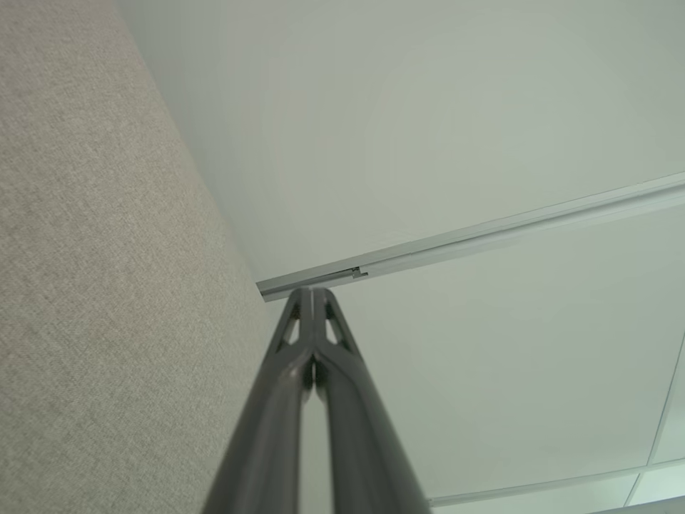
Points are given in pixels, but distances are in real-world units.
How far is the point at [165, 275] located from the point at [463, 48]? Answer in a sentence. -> It's about 482 millimetres.
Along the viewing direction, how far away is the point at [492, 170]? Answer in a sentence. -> It's about 544 millimetres away.
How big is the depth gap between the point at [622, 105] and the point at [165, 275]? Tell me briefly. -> by 279 millimetres
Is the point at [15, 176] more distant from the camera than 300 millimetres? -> No
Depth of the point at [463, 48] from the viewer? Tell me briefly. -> Roughly 481 millimetres from the viewpoint.
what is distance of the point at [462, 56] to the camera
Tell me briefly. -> 484 millimetres, roughly.
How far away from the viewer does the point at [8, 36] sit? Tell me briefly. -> Looks like 151 millimetres.
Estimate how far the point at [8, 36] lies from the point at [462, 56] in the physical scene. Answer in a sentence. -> The distance is about 497 millimetres.
